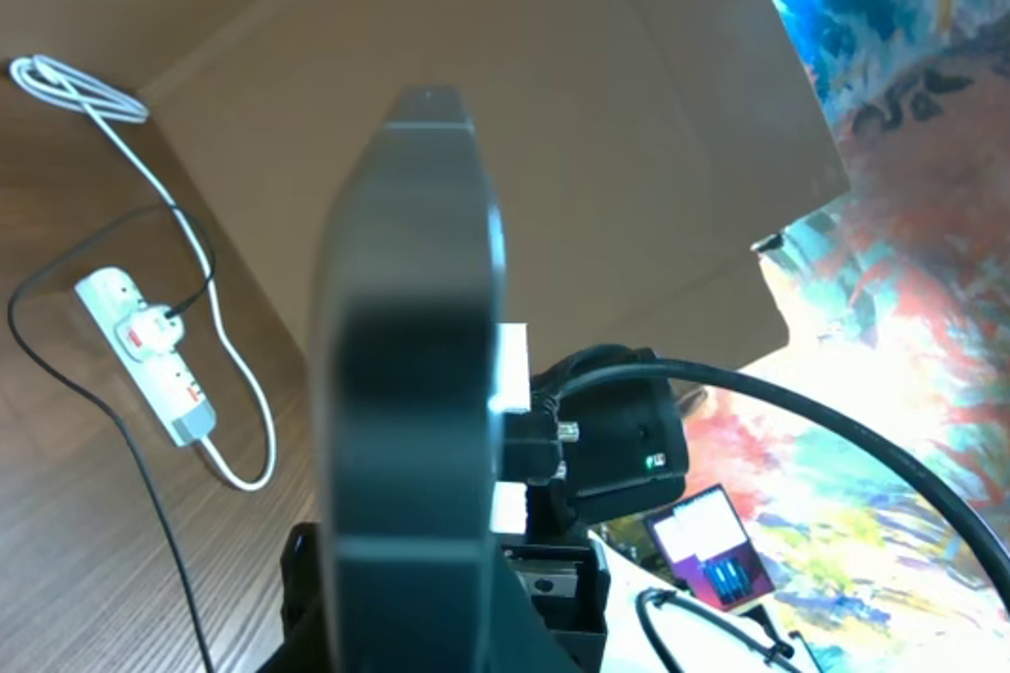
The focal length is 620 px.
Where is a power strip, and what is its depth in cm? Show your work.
Position in the image: (140, 333)
Endpoints: (102, 268), (208, 429)
Apparent span = sqrt((208 - 102)**2 + (429 - 268)**2) = 193 px
Real span ~ 20.1 cm
Distance from the camera = focal length * real span / apparent span = 620 * 20.1 / 193 = 64.6 cm
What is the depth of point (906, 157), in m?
1.915
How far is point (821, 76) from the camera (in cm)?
190.9
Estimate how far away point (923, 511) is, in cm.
222.6
